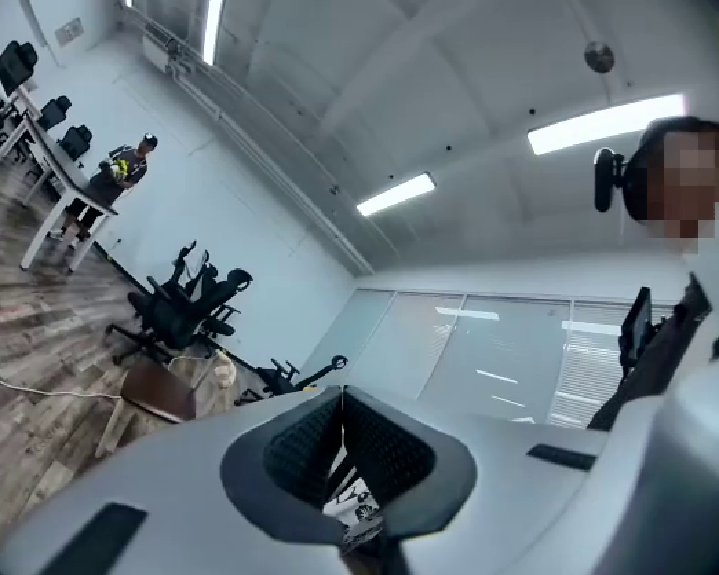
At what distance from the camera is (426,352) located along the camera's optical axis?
2167 mm

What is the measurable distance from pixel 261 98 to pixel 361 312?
14.505ft

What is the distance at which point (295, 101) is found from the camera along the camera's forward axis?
8.894 feet

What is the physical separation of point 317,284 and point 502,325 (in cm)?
305.4

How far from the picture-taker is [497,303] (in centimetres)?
196.2

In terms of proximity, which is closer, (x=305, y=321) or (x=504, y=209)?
(x=504, y=209)

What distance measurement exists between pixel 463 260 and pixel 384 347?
5.163ft

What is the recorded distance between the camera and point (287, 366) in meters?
3.47

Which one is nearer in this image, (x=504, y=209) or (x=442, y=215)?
(x=504, y=209)

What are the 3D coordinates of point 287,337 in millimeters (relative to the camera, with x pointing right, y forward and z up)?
(-1277, 3512, -908)

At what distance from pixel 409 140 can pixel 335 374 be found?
11.428 feet

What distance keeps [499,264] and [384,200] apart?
160.1cm

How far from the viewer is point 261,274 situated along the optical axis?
3.30 meters

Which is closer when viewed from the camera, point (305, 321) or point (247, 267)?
point (247, 267)

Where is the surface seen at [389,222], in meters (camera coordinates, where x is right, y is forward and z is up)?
(0.582, 3.884, 1.261)

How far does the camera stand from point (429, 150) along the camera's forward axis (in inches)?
97.79

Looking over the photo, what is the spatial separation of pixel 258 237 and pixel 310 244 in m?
1.00

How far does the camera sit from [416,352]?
224.8 cm

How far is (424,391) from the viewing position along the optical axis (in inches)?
73.88

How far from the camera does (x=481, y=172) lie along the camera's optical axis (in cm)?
229.9

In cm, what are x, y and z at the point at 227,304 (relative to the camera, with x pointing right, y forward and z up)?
(-210.9, 296.5, -29.4)
